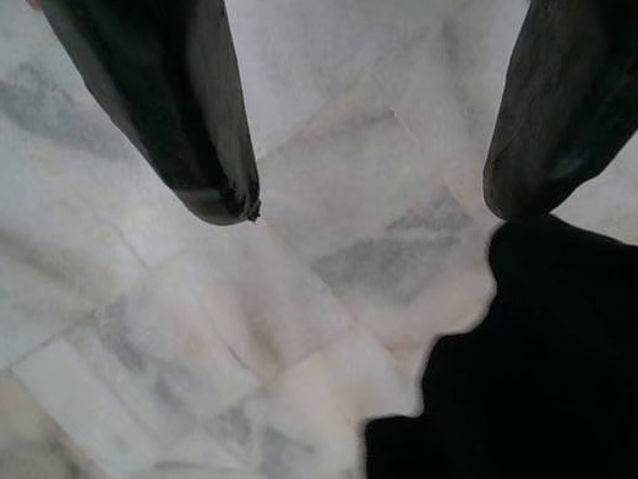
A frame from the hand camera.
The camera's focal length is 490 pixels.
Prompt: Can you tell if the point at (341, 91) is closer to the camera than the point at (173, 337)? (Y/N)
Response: Y

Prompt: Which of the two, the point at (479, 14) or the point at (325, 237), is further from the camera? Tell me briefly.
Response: Probably the point at (325, 237).

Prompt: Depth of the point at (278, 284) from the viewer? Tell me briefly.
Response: Roughly 76.3 cm from the viewpoint.

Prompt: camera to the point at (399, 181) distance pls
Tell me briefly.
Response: Depth: 70.4 cm.

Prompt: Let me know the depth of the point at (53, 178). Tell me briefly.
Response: Approximately 68.0 cm.

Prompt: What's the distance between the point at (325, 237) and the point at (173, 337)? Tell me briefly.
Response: Close to 29.6 cm.

